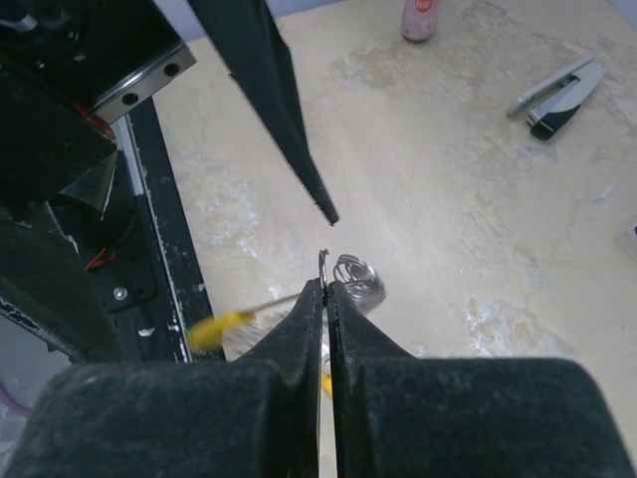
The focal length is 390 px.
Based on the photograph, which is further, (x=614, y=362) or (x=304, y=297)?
(x=614, y=362)

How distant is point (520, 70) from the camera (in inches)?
21.61

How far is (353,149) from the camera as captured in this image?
0.495 metres

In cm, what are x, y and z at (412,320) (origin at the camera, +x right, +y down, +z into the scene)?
(9.2, 8.0, 41.3)

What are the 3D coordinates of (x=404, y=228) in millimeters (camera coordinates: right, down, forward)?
(92, -18, 454)

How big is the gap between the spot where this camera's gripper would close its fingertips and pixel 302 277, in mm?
282

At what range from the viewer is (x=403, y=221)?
45.7cm

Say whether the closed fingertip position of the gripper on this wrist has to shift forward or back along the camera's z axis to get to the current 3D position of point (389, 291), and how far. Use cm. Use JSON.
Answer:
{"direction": "forward", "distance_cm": 27.6}

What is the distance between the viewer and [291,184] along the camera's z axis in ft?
1.558

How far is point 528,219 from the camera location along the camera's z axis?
18.09 inches

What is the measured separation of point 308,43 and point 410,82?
16.1 centimetres

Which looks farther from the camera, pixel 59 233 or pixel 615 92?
pixel 615 92

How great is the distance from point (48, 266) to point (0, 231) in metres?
0.017

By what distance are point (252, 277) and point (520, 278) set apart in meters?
0.296

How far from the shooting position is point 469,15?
0.590 meters

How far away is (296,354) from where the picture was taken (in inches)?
3.03

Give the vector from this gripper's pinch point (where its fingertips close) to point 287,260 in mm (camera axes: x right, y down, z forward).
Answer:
(-41, 2, 288)

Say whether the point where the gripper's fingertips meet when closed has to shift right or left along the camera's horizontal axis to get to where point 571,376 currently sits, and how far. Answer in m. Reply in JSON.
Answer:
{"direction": "right", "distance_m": 0.023}

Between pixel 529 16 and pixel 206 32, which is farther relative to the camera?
pixel 529 16

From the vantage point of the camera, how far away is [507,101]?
20.75 inches

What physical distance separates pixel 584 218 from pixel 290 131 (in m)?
0.471

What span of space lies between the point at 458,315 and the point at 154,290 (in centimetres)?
32.5

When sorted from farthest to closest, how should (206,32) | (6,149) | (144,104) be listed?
(144,104), (6,149), (206,32)

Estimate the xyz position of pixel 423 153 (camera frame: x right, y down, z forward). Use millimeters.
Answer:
(124, -114, 493)

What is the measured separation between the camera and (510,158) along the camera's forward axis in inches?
19.36

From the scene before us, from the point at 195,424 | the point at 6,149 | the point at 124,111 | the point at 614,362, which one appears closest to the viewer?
the point at 195,424

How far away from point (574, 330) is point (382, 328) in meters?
0.205
